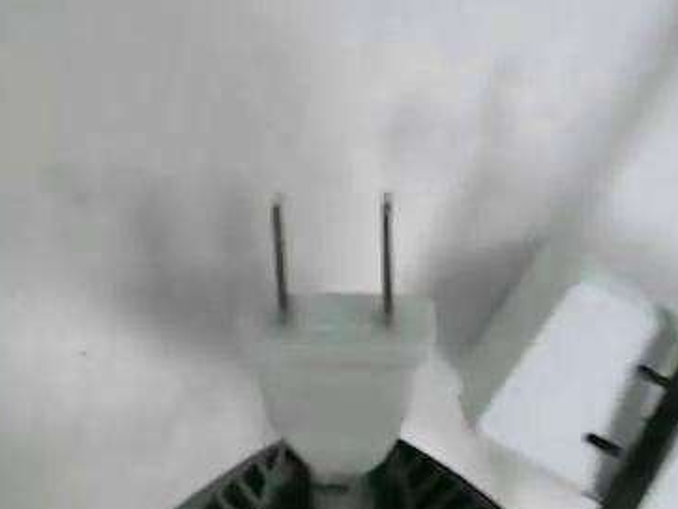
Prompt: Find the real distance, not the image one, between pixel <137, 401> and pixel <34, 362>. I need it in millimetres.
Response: 18 millimetres

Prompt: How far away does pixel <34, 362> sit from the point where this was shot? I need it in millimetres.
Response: 140 millimetres

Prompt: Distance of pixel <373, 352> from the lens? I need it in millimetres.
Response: 108 millimetres

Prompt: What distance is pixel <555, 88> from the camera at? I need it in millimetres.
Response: 123 millimetres

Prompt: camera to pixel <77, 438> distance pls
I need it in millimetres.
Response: 145 millimetres

